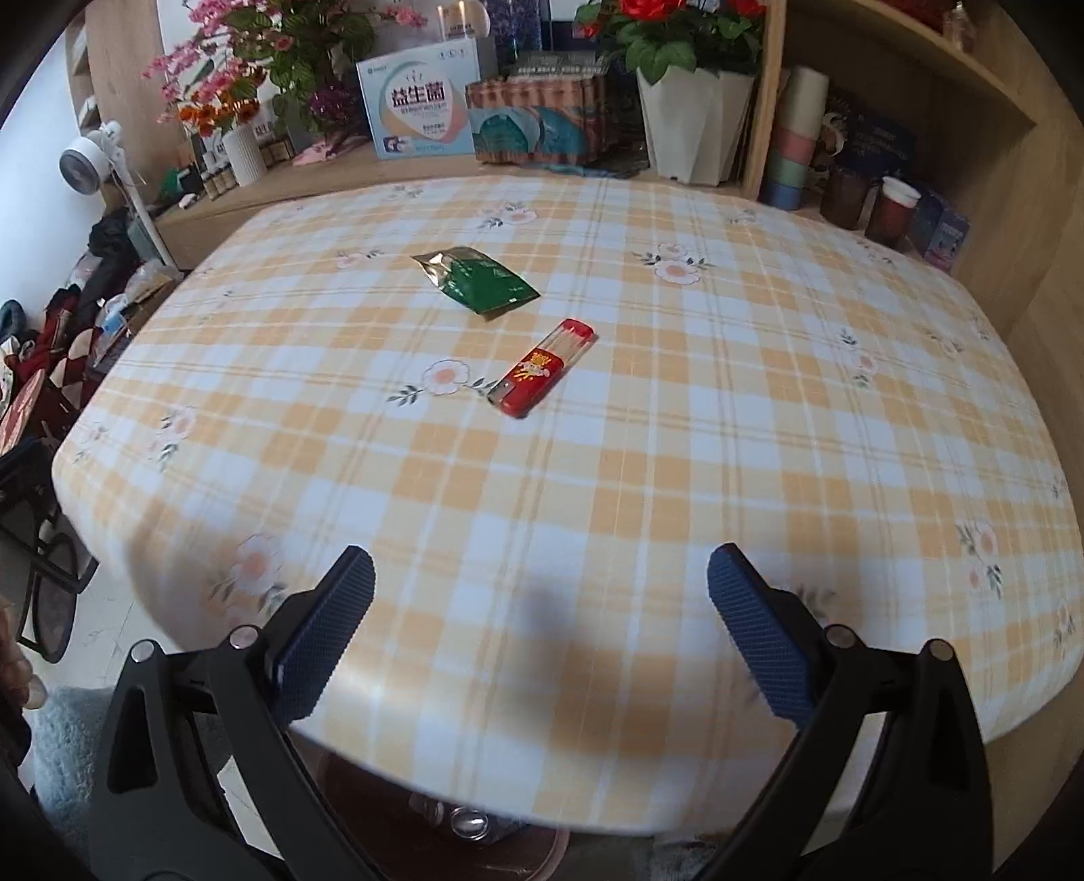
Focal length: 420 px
true width of the red packet ... 0.026 meters.
true distance the green wrapper at pixel (477, 280) to the red packet at pixel (542, 369) ... 0.103 meters.
deeper object, the red packet vs the green wrapper ... The green wrapper.
the checked tablecloth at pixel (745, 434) camera distance ... 0.224 meters.
